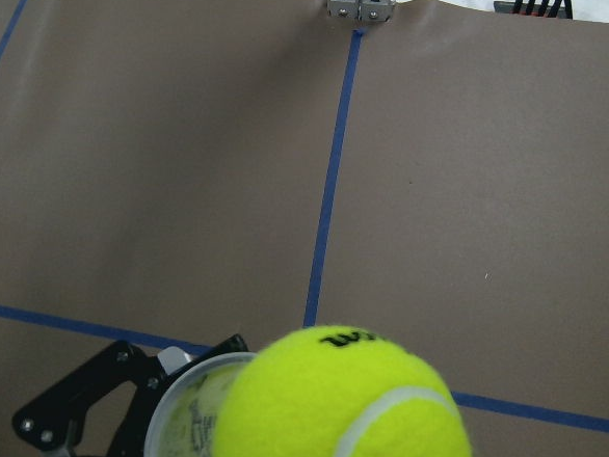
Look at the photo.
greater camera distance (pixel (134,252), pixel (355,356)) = pixel (134,252)
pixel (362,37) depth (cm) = 51.2
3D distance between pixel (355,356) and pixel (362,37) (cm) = 46.1
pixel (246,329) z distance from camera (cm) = 41.1
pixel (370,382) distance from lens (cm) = 11.3
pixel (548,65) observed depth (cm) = 49.1
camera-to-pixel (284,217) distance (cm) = 44.6
